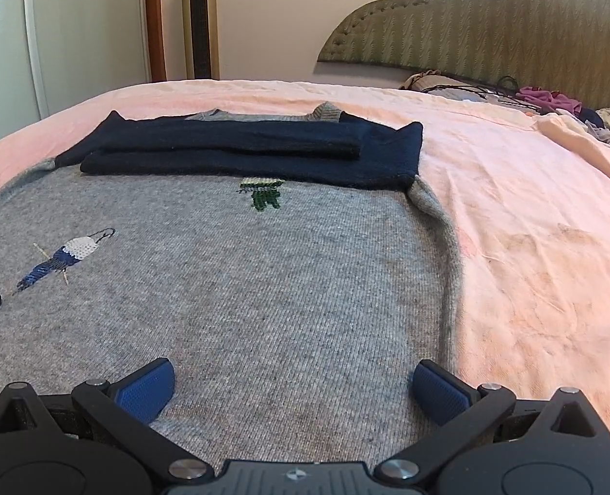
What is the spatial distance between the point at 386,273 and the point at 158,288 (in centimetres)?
13.7

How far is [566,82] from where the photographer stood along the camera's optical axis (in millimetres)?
1167

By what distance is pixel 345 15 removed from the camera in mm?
1254

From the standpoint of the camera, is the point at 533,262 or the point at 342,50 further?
the point at 342,50

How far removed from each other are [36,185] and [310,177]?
0.313m

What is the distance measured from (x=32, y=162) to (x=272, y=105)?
1.250 ft

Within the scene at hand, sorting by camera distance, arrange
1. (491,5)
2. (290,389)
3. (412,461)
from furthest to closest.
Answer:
(491,5) > (290,389) > (412,461)

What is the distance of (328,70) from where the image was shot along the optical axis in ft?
4.624

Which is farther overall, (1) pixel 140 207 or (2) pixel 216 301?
(1) pixel 140 207

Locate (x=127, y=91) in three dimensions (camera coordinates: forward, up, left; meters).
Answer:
(0.775, 0.403, 0.440)

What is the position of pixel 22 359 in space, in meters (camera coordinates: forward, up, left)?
(0.147, -0.058, 0.156)

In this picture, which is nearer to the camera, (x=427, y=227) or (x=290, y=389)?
(x=290, y=389)

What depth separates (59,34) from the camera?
822 millimetres

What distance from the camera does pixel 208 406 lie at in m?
0.135

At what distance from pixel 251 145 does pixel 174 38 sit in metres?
1.457

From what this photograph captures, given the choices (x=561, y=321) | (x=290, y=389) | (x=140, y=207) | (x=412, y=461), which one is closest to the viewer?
(x=412, y=461)

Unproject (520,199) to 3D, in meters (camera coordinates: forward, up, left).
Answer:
(0.307, 0.051, -0.210)

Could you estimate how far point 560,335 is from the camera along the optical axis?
6.69 inches

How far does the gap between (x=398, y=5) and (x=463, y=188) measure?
1277 mm

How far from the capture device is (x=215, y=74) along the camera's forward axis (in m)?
1.291

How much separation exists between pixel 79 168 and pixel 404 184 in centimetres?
35.4

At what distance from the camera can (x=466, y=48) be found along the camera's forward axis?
1.213 metres

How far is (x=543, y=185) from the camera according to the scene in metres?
0.345
